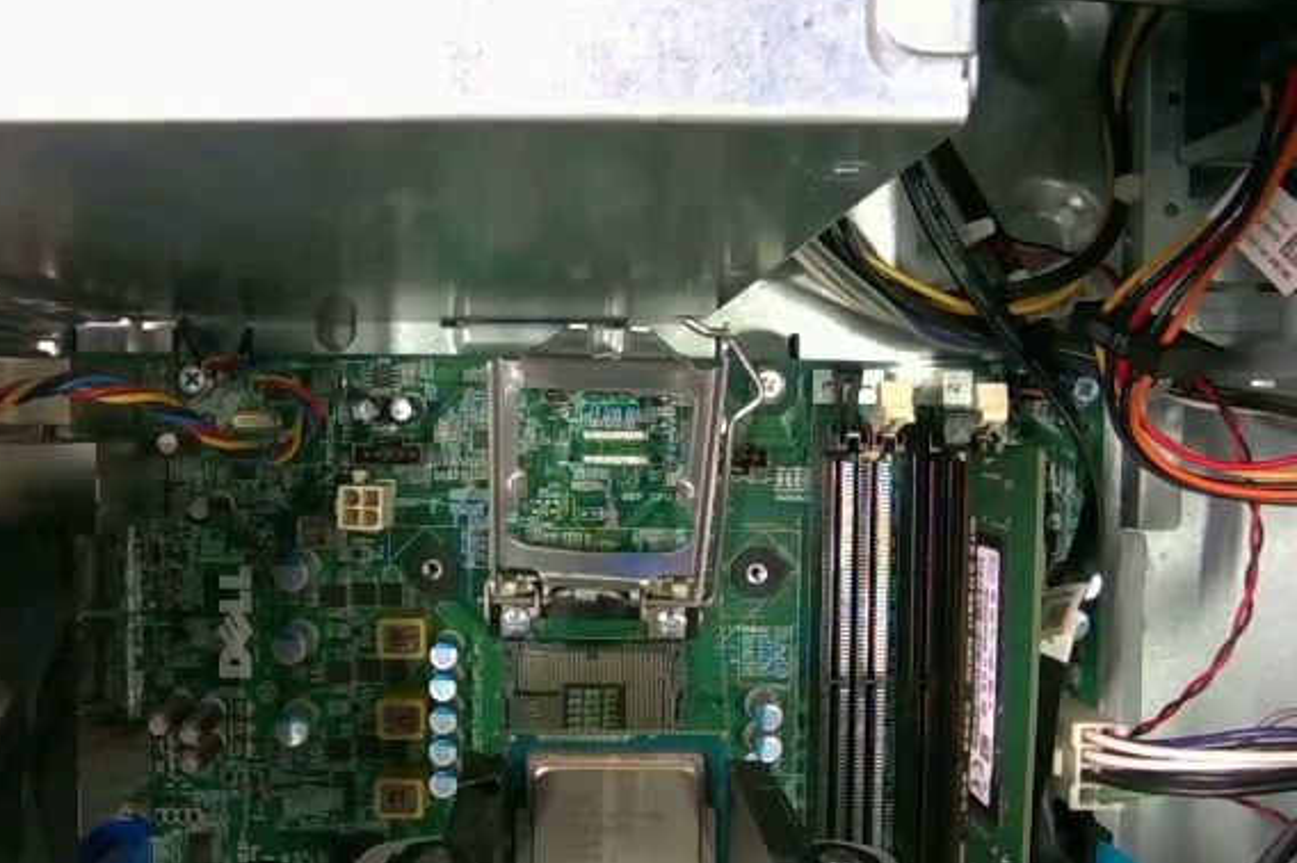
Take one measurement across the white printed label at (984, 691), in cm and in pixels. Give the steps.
Real size ≈ 5.4 cm
Edges: (981, 802), (988, 546)
Size in pixels = √((988 − 981)² + (802 − 546)²) = 256 px
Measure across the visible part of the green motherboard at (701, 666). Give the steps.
Real size ≈ 20.6 cm
Edges: (89, 658), (1034, 671)
Size in pixels = √((1034 − 89)² + (671 − 658)²) = 945 px
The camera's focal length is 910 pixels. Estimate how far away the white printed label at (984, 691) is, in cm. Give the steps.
Depth = focal length × real size ÷ size in pixels = 910 × 5.4 ÷ 256 = 19.2 cm
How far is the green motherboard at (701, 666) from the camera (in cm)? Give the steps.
Depth = focal length × real size ÷ size in pixels = 910 × 20.6 ÷ 945 = 19.8 cm
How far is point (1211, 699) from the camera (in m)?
0.22
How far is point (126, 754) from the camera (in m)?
0.20
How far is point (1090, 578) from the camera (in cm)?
19.8
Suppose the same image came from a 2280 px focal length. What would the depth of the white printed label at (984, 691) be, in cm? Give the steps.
Depth = focal length × real size ÷ size in pixels = 2280 × 5.4 ÷ 256 = 48.1 cm
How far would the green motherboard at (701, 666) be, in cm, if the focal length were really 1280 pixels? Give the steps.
Depth = focal length × real size ÷ size in pixels = 1280 × 20.6 ÷ 945 = 27.9 cm
